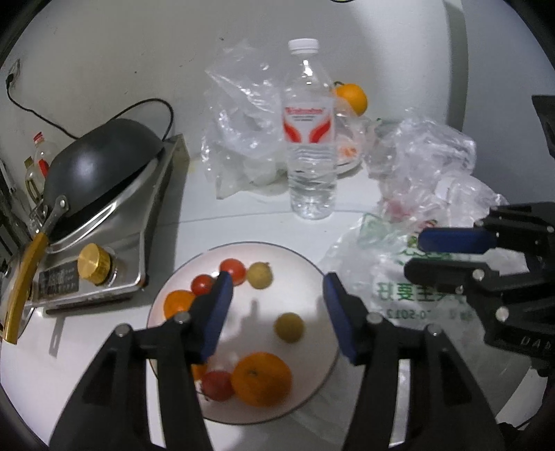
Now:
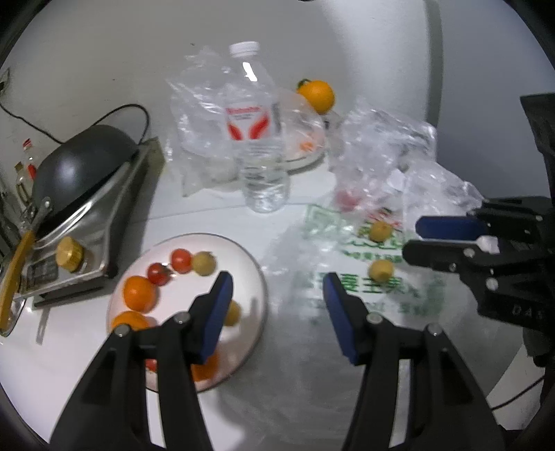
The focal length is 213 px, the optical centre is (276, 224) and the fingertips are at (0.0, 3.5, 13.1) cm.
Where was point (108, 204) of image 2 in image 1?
[136, 205]
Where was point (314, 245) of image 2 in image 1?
[370, 255]
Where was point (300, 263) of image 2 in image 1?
[359, 273]
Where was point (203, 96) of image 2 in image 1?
[252, 93]
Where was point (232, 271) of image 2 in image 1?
[293, 284]
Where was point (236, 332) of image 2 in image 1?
[300, 347]
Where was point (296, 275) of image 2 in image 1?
[356, 286]
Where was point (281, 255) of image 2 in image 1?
[339, 265]
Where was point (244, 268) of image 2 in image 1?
[309, 280]
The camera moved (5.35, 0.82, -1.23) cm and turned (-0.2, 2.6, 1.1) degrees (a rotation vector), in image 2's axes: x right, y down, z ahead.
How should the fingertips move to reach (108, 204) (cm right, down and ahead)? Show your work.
Same point in image 1: (136, 205)
Lens distortion: too large to triangulate
Depth by eye ≈ 23.0 cm
Right of the camera ≈ -23.5 cm
Down from the camera ≈ -2.8 cm
Offset = (right, down, depth) − fingertips = (-23.5, -2.8, 23.0) − (0.0, 3.5, 13.1) = (-23.5, -6.3, 9.9) cm
Between the fingers? no
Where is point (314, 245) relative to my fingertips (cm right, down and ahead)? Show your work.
Same point in image 1: (370, 255)
Lens distortion: too large to triangulate
Depth by eye ≈ 23.3 cm
Right of the camera = (x − centre x) × depth / focal length = (314 − 276) × 23.3 / 213 = 4.2 cm
Down from the camera = (y − centre y) × depth / focal length = (245 − 224) × 23.3 / 213 = 2.3 cm
Offset = (right, down, depth) − fingertips = (4.2, 2.3, 23.3) − (0.0, 3.5, 13.1) = (4.2, -1.2, 10.2) cm
Between the fingers? no
